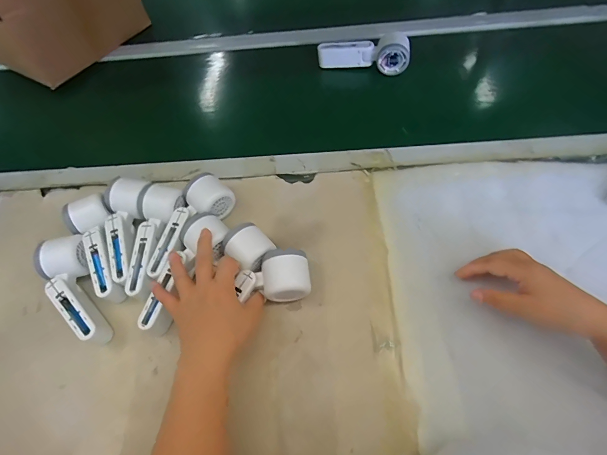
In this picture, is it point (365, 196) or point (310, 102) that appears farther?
point (310, 102)

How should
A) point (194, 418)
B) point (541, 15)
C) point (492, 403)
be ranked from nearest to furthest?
point (194, 418)
point (492, 403)
point (541, 15)

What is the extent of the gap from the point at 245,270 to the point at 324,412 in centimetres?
18.8

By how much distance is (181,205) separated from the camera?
0.49 meters

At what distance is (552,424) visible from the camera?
0.34 m

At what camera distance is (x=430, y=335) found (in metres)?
0.40

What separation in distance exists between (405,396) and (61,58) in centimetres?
85.0

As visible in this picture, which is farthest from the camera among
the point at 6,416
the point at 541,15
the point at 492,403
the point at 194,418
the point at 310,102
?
the point at 310,102

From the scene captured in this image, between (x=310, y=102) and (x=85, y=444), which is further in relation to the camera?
(x=310, y=102)

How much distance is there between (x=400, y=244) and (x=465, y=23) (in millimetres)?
560

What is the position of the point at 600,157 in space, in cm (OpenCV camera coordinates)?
(43.8, -10.3, 49.4)

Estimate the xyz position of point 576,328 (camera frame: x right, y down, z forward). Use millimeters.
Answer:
(272, 101, 335)

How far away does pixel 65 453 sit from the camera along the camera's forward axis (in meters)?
0.38

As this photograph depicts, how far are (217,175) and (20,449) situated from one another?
1.382 ft

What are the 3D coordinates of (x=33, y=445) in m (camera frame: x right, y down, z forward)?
(-0.309, 0.250, 0.384)

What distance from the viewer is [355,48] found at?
625 millimetres

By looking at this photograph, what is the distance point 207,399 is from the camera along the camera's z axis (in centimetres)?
33.5

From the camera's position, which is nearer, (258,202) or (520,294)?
(520,294)

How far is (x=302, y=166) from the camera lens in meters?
0.54

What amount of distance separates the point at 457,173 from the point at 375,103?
0.56 metres

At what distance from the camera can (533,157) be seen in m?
0.53

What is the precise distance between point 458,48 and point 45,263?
895mm

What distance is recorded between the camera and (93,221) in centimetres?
47.9
